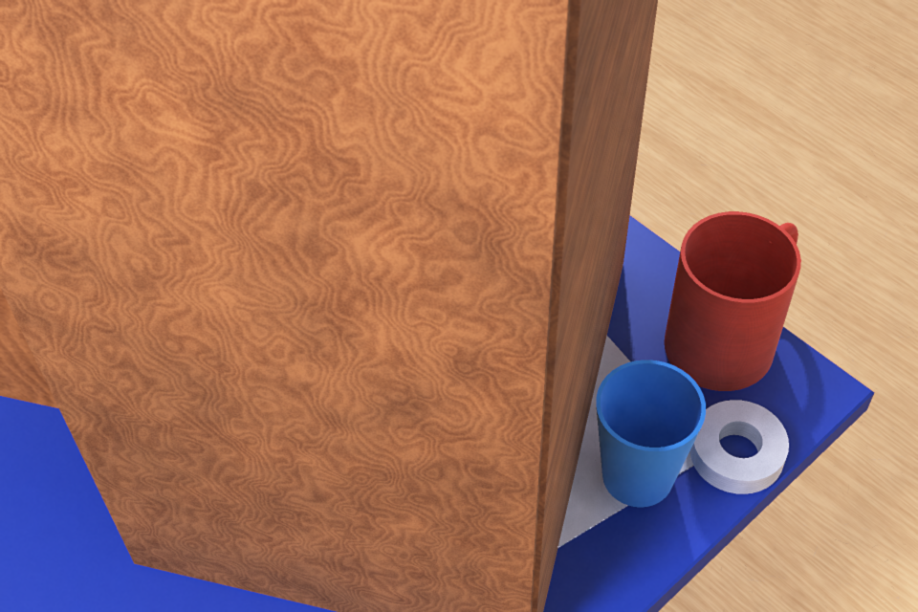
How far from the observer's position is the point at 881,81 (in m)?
2.072

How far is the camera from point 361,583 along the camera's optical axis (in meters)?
0.836

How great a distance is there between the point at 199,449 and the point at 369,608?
0.193 m

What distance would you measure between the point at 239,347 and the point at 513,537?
200mm

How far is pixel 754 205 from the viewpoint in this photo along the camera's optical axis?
1.913 m

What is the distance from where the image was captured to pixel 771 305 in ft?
2.989

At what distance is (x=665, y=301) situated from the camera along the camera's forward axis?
1.046m

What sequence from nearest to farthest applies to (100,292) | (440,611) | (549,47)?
(549,47)
(100,292)
(440,611)

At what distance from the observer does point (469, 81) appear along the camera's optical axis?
1.522ft

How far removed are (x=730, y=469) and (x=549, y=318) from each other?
1.333 feet

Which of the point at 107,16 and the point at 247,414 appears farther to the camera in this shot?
the point at 247,414

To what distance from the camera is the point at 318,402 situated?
0.668m

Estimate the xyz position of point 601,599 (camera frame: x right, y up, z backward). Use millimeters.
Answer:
(99, -204, -887)

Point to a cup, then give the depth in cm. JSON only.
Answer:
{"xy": [647, 420], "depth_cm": 93.2}

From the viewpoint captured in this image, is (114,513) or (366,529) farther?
(114,513)

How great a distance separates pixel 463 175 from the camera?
1.653 ft

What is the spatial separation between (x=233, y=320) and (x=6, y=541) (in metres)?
0.400

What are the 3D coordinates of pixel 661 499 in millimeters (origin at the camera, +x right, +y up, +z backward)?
(147, -141, -928)
